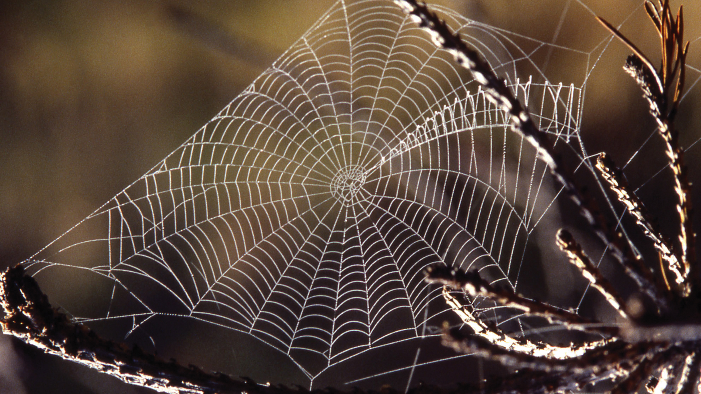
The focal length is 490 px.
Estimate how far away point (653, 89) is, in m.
0.164
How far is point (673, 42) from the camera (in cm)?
15.9
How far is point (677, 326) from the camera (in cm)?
14.6
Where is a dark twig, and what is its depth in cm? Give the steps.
Pixel: (509, 298)
Endpoints: (426, 270), (615, 333)
Apparent span = √((615 - 426)² + (333 - 270)²) = 199 px
True span ≈ 6.0 cm
Distance from the camera = focal length × true span / apparent span = 490 × 6.0 / 199 = 14.8 cm
